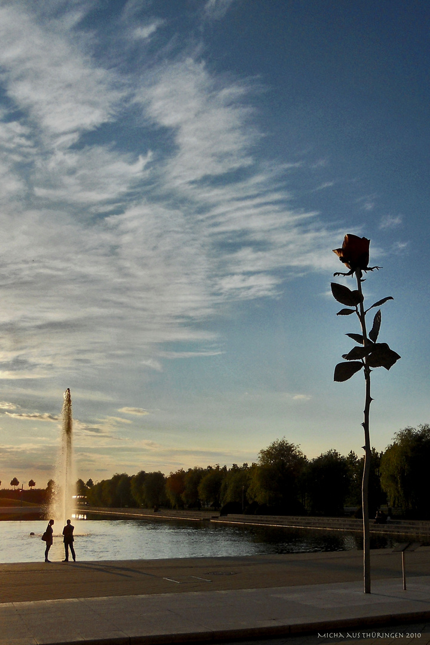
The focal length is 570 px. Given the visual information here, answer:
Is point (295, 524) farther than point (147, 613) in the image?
Yes

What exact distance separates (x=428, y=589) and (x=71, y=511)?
213 feet

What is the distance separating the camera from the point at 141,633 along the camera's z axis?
10.4 m

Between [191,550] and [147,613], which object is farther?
[191,550]

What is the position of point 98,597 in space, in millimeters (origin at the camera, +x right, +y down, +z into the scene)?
(-2952, 6988, 14602)

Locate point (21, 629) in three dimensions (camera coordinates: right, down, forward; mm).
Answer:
(-3604, 5704, 10688)

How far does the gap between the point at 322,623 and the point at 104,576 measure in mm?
10675

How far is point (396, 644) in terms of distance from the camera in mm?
10141

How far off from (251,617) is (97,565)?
45.1 ft

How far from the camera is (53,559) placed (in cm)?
3341

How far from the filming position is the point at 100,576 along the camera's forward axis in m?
20.0

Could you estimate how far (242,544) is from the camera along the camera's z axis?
4612cm

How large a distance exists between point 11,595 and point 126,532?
53099 mm

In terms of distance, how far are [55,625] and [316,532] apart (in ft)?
163

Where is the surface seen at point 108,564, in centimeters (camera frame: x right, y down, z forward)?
(-438, 1000, 2373)

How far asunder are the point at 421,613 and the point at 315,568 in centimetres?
1001

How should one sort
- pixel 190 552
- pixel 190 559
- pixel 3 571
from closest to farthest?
pixel 3 571, pixel 190 559, pixel 190 552

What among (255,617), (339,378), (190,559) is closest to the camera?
(255,617)

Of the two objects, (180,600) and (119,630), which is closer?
(119,630)

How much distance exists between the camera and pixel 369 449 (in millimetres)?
15195

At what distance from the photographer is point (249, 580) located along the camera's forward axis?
60.2 ft

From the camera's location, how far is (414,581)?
17.6 m

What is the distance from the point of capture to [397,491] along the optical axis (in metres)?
65.5
